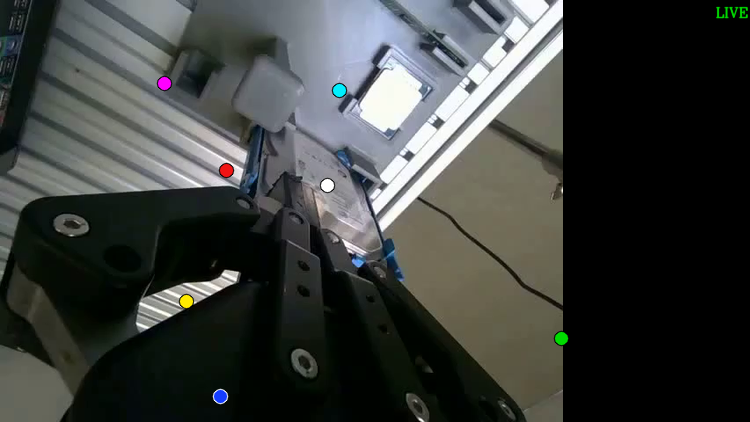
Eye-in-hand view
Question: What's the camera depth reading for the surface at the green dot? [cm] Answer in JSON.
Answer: {"value_cm": 178.5}

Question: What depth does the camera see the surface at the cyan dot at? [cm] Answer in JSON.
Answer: {"value_cm": 30.1}

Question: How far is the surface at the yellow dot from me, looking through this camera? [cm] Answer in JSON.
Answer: {"value_cm": 44.7}

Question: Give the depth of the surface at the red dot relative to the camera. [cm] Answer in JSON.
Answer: {"value_cm": 34.8}

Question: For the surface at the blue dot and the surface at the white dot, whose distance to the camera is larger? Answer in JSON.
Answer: {"value": "surface at the white dot"}

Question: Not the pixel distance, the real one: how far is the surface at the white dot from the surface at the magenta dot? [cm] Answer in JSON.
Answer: {"value_cm": 17.2}

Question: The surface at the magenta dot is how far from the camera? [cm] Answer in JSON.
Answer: {"value_cm": 30.3}

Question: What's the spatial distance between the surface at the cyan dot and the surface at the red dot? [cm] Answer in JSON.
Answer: {"value_cm": 13.1}

